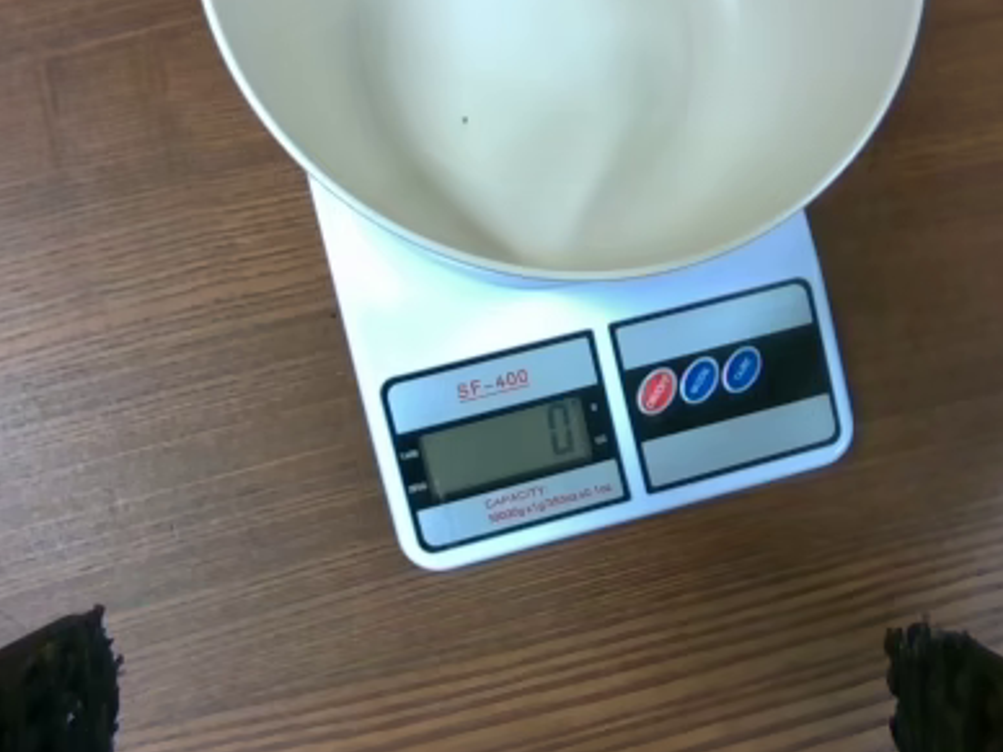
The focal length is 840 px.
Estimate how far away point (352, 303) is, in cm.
25.5
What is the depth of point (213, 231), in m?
0.276
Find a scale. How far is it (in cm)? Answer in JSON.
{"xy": [582, 407], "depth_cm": 26.2}
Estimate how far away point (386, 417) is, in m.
0.256
